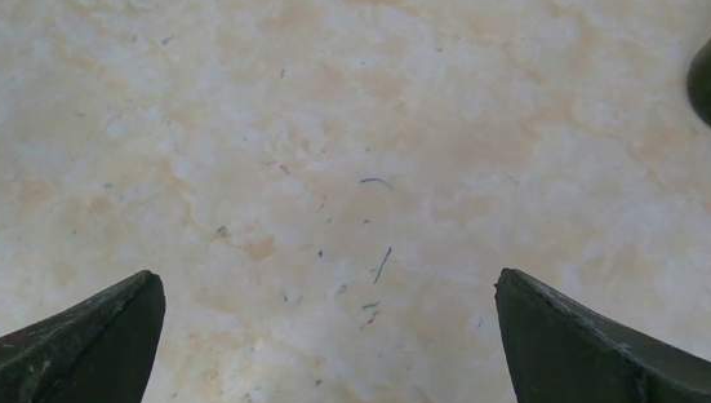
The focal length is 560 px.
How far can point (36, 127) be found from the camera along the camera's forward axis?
0.383m

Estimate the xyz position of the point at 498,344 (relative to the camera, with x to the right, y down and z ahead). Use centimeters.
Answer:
(8.3, 8.3, 32.4)

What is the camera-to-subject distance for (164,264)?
0.347 m

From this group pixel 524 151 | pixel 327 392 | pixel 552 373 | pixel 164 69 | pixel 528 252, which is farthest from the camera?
pixel 164 69

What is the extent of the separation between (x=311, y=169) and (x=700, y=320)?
24.9 centimetres

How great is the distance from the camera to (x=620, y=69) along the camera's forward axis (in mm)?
383

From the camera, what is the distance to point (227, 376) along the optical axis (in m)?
0.323

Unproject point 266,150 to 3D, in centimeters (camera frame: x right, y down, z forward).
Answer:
(-5.9, -3.4, 37.1)

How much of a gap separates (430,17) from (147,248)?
0.251 m

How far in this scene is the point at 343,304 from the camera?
0.335 metres

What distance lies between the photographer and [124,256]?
349 mm

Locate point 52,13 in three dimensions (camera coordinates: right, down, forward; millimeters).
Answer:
(-230, -142, 416)

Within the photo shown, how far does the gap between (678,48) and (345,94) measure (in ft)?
0.762

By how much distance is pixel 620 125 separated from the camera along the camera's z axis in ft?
1.210

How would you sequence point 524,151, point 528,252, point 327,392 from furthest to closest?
point 524,151 > point 528,252 > point 327,392

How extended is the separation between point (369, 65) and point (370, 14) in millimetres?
43

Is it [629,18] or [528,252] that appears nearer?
[528,252]

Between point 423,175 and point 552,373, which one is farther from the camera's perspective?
point 423,175

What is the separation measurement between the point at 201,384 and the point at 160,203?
11.8 cm

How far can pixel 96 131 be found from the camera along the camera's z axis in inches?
14.97

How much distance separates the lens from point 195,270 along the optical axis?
0.344 m

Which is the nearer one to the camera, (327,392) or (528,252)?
(327,392)

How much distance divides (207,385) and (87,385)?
0.770ft
